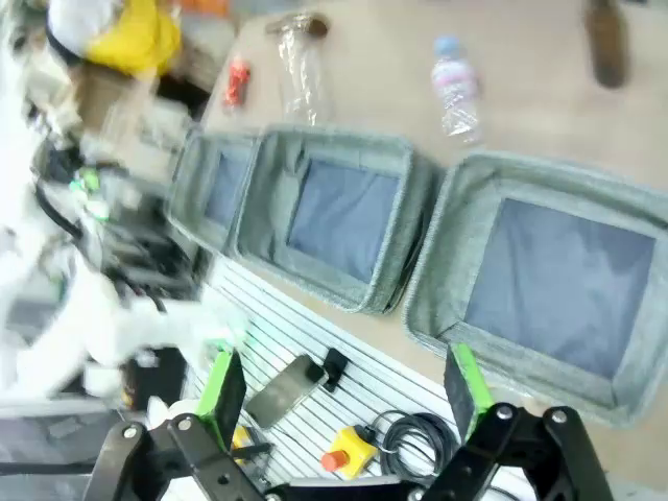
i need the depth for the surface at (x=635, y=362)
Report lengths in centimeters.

In camera coordinates, the surface at (x=635, y=362) has a depth of 28.4 centimeters.

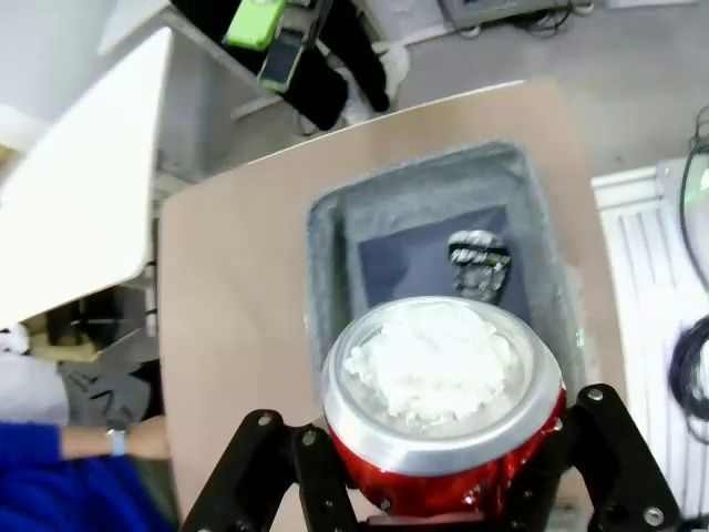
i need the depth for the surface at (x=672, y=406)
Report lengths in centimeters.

In camera coordinates, the surface at (x=672, y=406) has a depth of 38.5 centimeters.

